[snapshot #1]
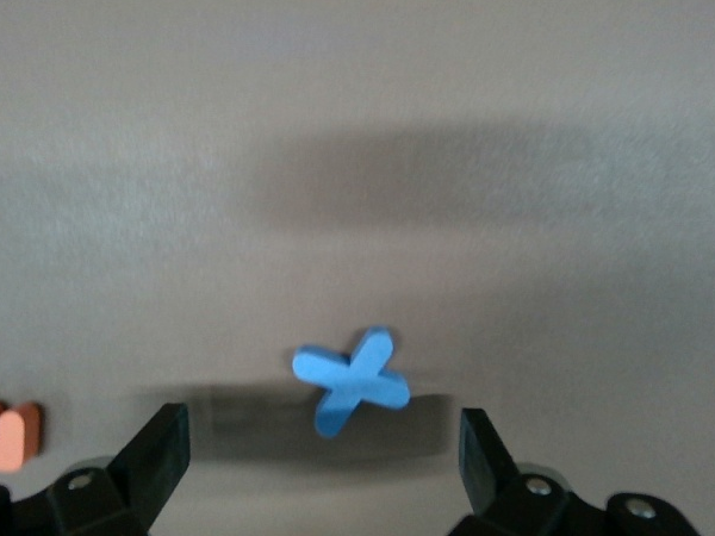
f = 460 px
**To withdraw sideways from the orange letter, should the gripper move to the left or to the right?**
right

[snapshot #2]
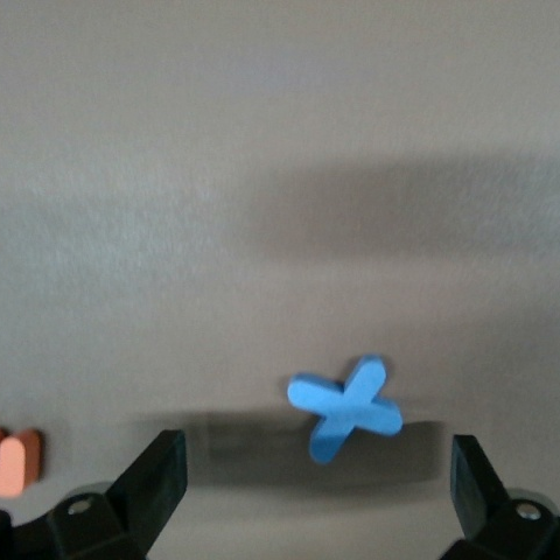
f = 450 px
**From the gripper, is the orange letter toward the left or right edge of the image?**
left

